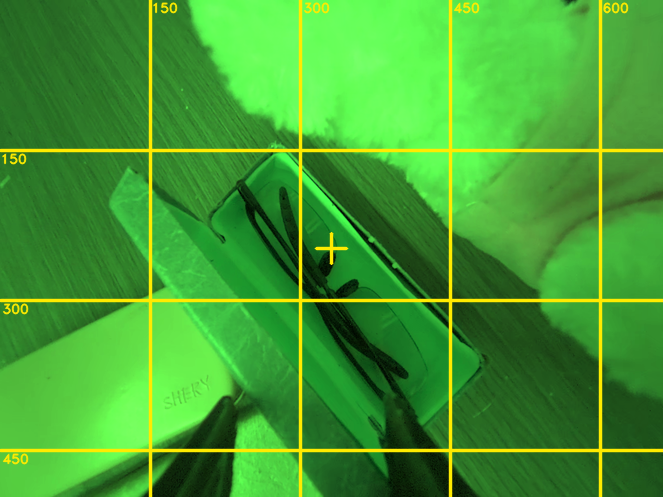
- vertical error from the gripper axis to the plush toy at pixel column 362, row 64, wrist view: up by 0.096 m
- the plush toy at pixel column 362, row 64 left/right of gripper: right
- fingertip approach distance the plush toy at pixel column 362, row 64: 0.028 m
